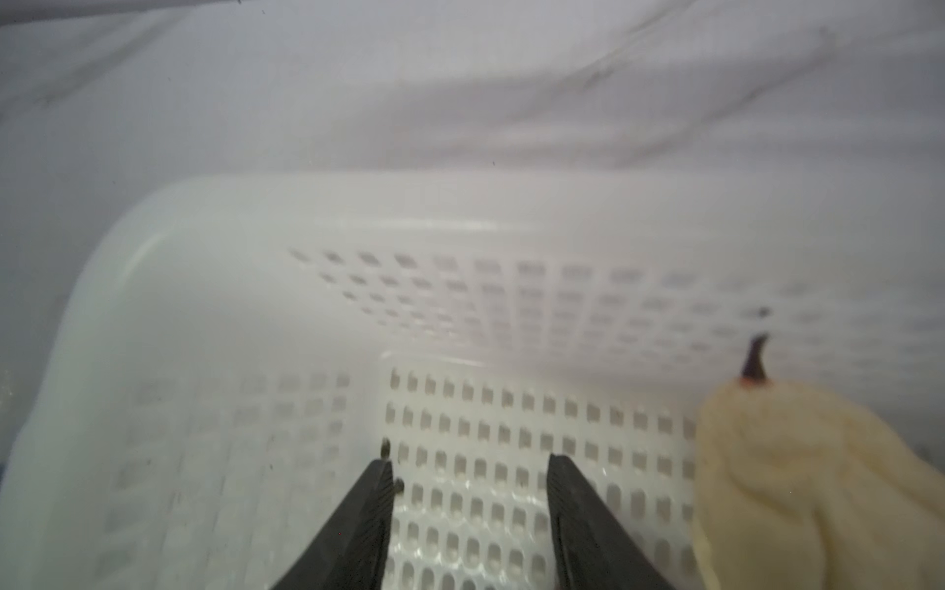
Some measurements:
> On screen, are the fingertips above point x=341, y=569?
Yep.
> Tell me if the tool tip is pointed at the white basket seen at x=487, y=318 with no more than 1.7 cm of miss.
nope
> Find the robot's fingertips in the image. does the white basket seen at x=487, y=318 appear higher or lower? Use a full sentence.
The white basket seen at x=487, y=318 is higher in the image.
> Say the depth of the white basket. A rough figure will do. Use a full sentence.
The camera is separated from the white basket by 11 cm.
